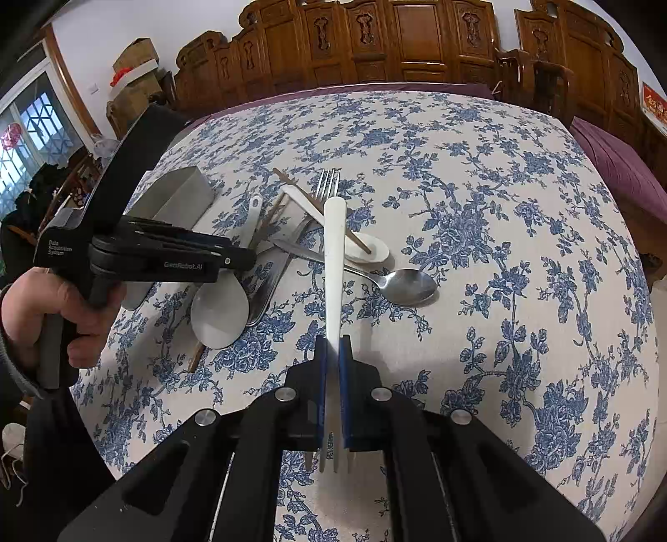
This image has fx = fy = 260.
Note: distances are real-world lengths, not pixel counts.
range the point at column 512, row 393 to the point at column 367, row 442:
12 cm
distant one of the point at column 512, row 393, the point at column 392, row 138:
the point at column 392, row 138
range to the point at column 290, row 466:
13 cm
